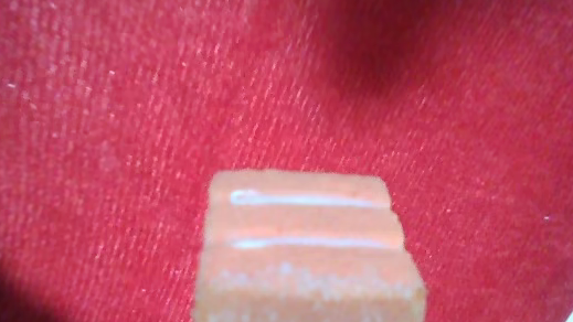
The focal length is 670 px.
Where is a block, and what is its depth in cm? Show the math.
Position in the image: (308, 313)
Edge pixels: (192, 313), (424, 313)
Size in the image = 424 − 192 = 232 px
True size ≈ 2.7 cm
Depth = focal length × true size / size in the image = 670 × 2.7 / 232 = 7.8 cm
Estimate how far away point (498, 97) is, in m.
0.204
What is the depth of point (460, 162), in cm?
21.5
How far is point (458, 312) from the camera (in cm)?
25.1
